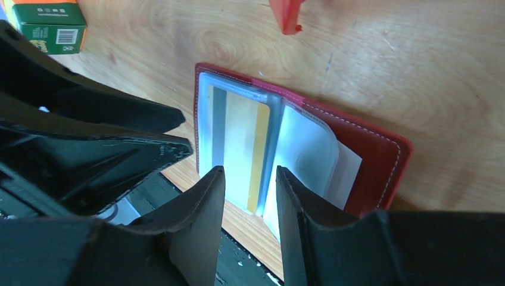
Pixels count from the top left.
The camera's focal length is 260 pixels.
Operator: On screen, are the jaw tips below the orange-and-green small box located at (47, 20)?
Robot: yes
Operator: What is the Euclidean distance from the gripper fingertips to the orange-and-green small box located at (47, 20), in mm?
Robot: 330 millimeters
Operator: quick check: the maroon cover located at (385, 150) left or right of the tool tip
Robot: right
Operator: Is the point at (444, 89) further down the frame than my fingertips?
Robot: no
